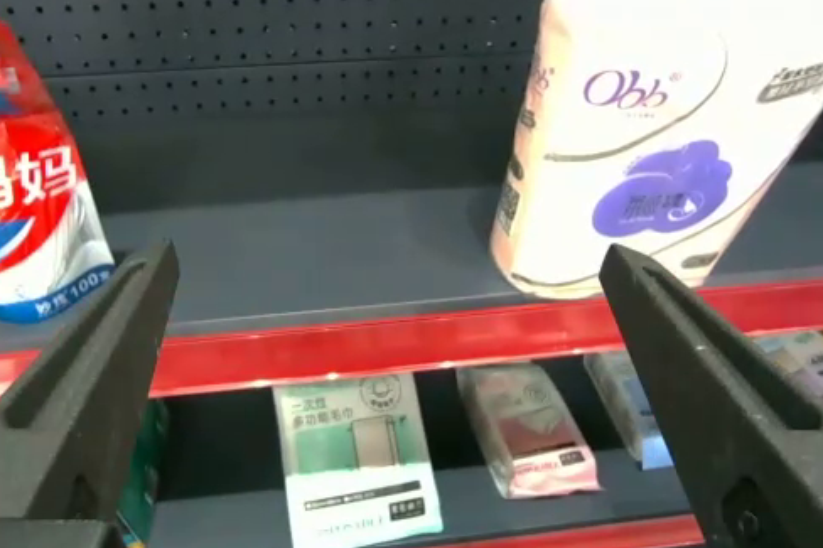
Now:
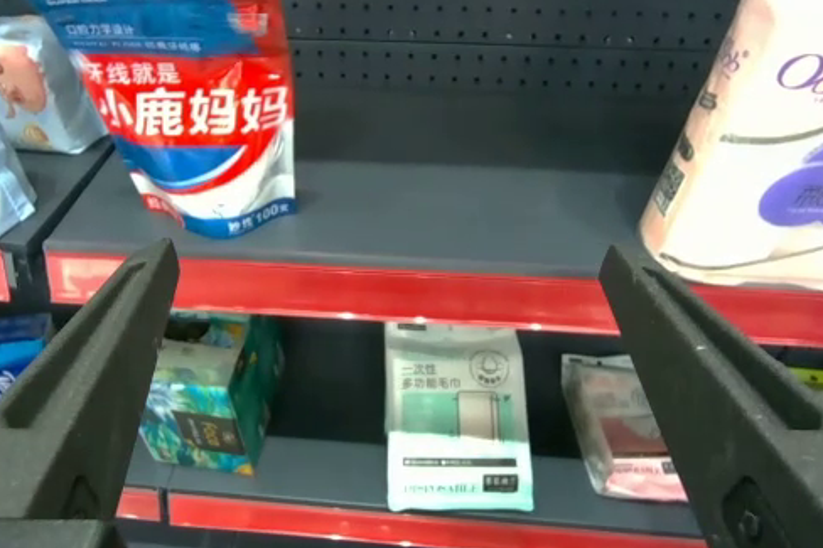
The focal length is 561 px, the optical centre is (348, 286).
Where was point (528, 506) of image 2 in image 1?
[438, 527]
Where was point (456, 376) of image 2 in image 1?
[347, 406]
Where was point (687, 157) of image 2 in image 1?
[518, 176]
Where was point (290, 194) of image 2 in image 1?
[108, 260]
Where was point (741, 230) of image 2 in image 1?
[581, 243]
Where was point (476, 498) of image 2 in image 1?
[384, 529]
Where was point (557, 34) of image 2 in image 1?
[391, 46]
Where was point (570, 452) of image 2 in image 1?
[472, 460]
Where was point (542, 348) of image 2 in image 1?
hidden
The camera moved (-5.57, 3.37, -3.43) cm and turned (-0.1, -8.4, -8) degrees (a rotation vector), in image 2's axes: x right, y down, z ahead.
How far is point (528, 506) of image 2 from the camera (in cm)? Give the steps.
Same point in image 1: (438, 527)
Lens distortion: small
Without the rotation = (438, 527) rotated by (0.1, 8.4, 8) degrees = (489, 550)
Shift in y = 550 - 506 = 44 px
Pixels from centre = 550 - 286 = 264 px
Depth = (focal length · move down - pixels from centre · move ahead) / shift = (561 · 3.37 - 264 · (-3.43)) / 44 = (1890.57 - (-905.52)) / 44 = 2796.09 / 44 = 63.5 cm
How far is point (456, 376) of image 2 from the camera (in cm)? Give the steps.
Same point in image 1: (347, 406)
Lens distortion: small
Without the rotation = (347, 406) rotated by (0.1, 8.4, 8) degrees = (413, 410)
Shift in x = 413 - 456 = -43 px
Pixels from centre = 413 - 348 = 65 px
Depth = (focal length · move right - pixels from centre · move ahead) / shift = (561 · (-5.57) - 65 · (-3.43)) / (-43) = (-3124.77 - (-222.95)) / (-43) = -2901.82 / (-43) = 67.5 cm
